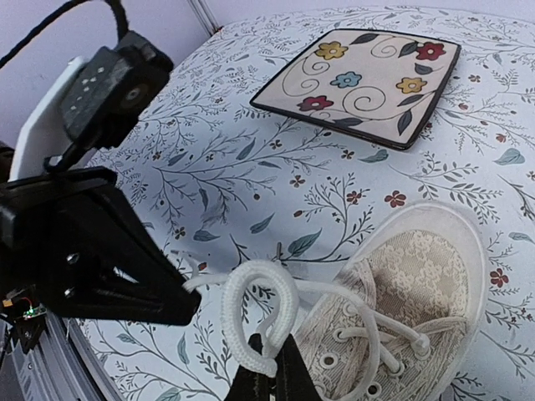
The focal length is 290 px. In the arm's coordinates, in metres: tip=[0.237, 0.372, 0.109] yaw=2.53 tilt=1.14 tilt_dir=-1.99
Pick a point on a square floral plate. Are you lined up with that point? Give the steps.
Square floral plate: at (370, 85)
Where the gripper would land, going straight down: (272, 344)
Offset right in the image ≈ 0.090 m
Offset up in the image ≈ 0.265 m
Image right, in the arm's axes = (cos(yaw), sin(yaw)) = (cos(2.53), sin(2.53)) = (-0.819, 0.574)
Image up, in the arm's axes = (-sin(yaw), cos(yaw)) = (-0.574, -0.819)
Move = offset right × image right + offset up × image up = 0.090 × (-0.819, 0.574) + 0.265 × (-0.574, -0.819) = (-0.226, -0.165) m
Target = tip + move = (0.237, 0.372) + (-0.226, -0.165) = (0.011, 0.207) m
Distance to move = √((-0.226)² + (-0.165)²) = 0.280 m
Lined up (within 0.02 m)? 0.280 ≥ 0.02, so no
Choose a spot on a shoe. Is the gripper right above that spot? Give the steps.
Shoe: at (389, 334)
Where the gripper would land, going straight down: (272, 344)
Offset right in the image ≈ 0.041 m
Offset up in the image ≈ 0.006 m
Image right, in the arm's axes = (cos(yaw), sin(yaw)) = (cos(2.53), sin(2.53)) = (-0.819, 0.574)
Image up, in the arm's axes = (-sin(yaw), cos(yaw)) = (-0.574, -0.819)
Move = offset right × image right + offset up × image up = 0.041 × (-0.819, 0.574) + 0.006 × (-0.574, -0.819) = (-0.037, 0.019) m
Target = tip + move = (0.237, 0.372) + (-0.037, 0.019) = (0.200, 0.391) m
Distance to move = √((-0.037)² + 0.019²) = 0.042 m
Lined up (within 0.02 m)? 0.042 ≥ 0.02, so no
